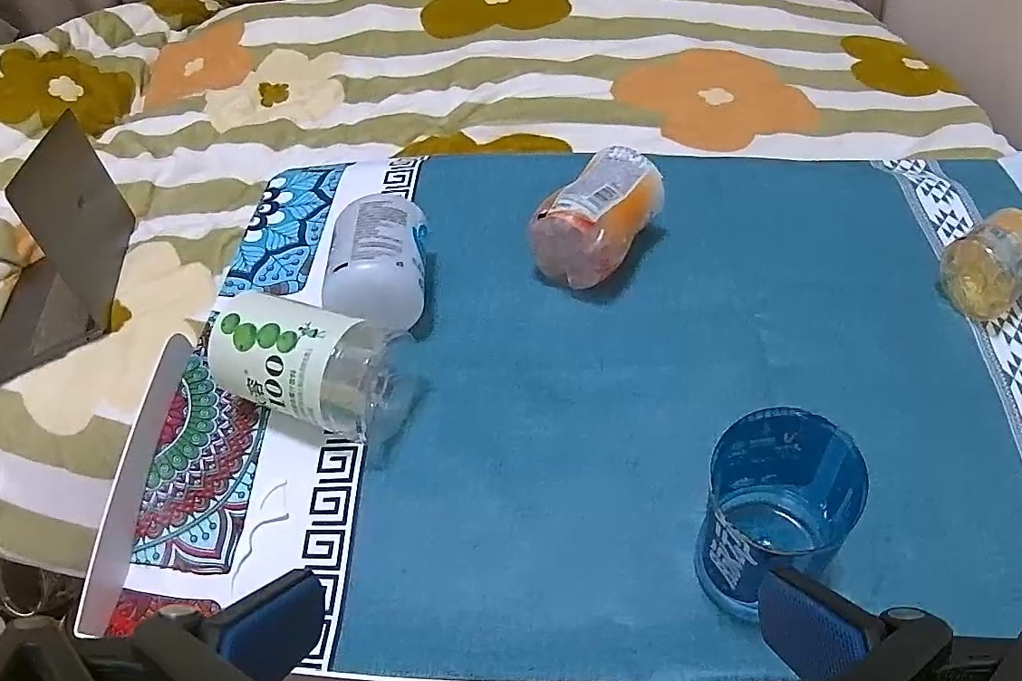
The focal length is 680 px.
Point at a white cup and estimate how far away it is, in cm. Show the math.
Pixel: (379, 259)
Opposite edges: (322, 264), (425, 265)
Apparent size = √((425 − 322)² + (265 − 264)²) = 103 px
Real size ≈ 5.9 cm
Depth = focal length × real size ÷ apparent size = 680 × 5.9 ÷ 103 = 39.0 cm
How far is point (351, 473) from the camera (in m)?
0.348
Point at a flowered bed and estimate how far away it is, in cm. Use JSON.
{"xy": [465, 55], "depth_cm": 94.0}
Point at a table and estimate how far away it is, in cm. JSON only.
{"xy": [120, 517], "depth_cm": 30.5}
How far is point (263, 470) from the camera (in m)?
0.351
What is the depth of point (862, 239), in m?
0.437
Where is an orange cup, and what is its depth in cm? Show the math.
Pixel: (601, 218)
Opposite edges: (565, 186), (629, 250)
Apparent size = √((629 − 565)² + (250 − 186)²) = 91 px
Real size ≈ 5.4 cm
Depth = focal length × real size ÷ apparent size = 680 × 5.4 ÷ 91 = 40.4 cm
